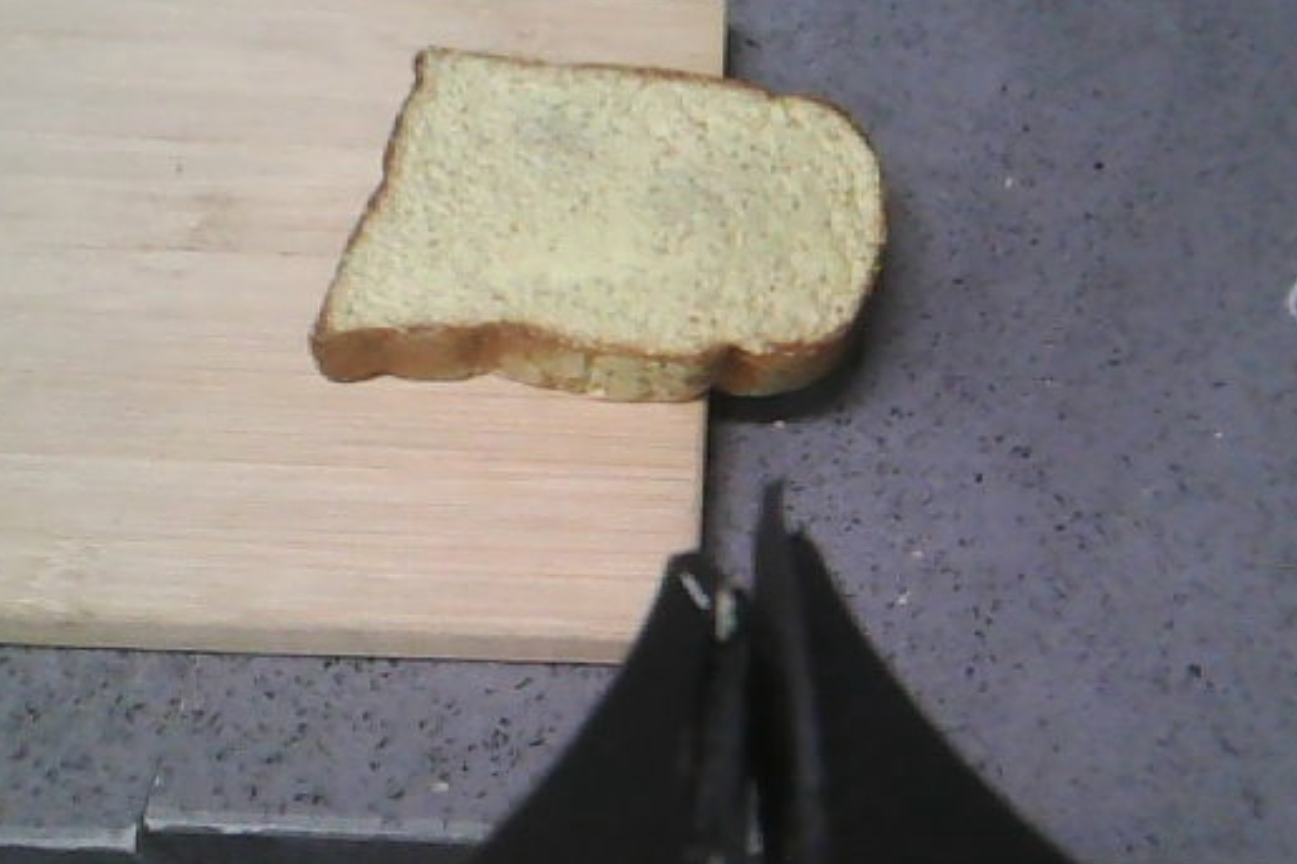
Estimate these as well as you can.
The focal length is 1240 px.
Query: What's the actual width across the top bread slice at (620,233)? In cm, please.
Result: The true width of the top bread slice at (620,233) is 13.9 cm.
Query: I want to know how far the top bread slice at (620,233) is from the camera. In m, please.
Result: Along the camera's viewing axis, the top bread slice at (620,233) is 0.336 m out.
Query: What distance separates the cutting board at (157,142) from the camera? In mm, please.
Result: The cutting board at (157,142) lies at roughly 375 mm from the camera.
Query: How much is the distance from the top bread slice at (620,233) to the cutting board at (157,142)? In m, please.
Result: The Euclidean distance from the top bread slice at (620,233) to the cutting board at (157,142) measures 0.151 m.
